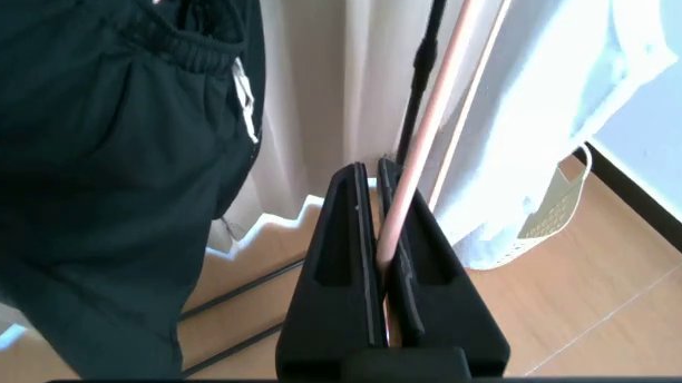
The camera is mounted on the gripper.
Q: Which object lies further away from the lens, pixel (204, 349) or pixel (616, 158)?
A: Pixel (616, 158) is more distant.
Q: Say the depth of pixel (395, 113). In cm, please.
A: It's roughly 115.5 centimeters from the lens.
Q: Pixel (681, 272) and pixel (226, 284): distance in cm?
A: Straight line: 154.2 centimeters.
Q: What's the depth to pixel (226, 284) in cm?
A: Roughly 118.4 centimeters from the viewpoint.
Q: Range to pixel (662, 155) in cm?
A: The depth is 118.1 centimeters.
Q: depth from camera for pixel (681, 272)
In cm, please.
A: About 123.3 centimeters.
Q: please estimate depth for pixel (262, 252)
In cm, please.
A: Close to 125.3 centimeters.
